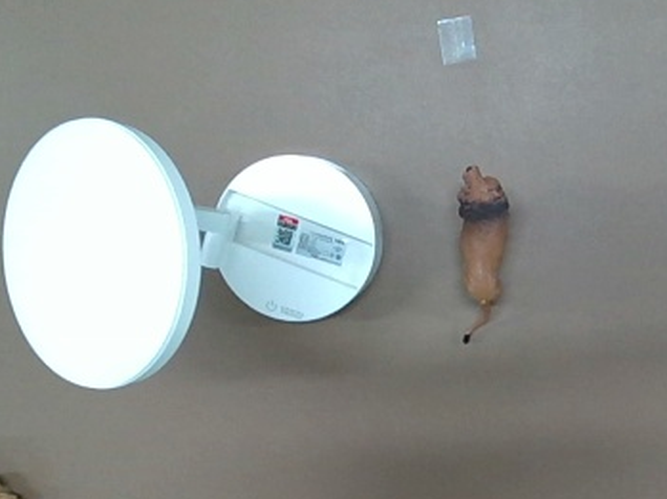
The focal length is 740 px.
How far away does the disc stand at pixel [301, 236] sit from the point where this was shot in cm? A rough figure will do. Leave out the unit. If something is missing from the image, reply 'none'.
54
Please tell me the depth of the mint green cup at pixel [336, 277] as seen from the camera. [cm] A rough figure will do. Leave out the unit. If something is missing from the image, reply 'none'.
none
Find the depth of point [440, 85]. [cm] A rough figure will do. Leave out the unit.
54
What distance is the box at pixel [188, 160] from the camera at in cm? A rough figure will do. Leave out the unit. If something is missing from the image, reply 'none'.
none
